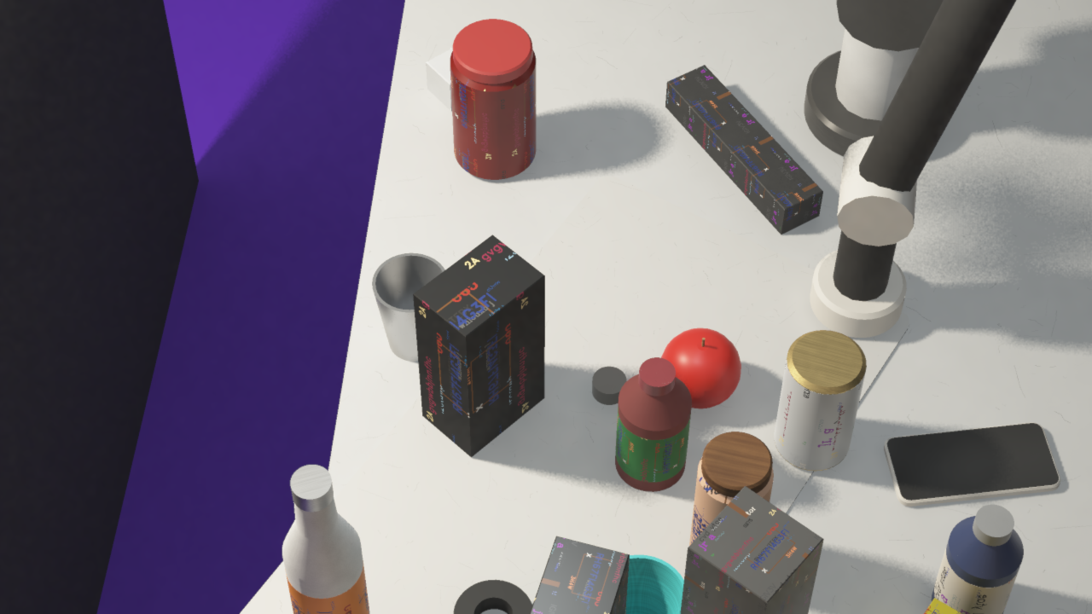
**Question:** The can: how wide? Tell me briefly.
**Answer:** Just about 0.06 m.

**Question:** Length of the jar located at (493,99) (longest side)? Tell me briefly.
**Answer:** 0.16 m.

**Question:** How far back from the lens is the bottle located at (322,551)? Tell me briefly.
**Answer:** 1.51 m, roughly.

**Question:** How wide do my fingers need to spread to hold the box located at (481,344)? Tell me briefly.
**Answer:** It measures about 0.11 m.

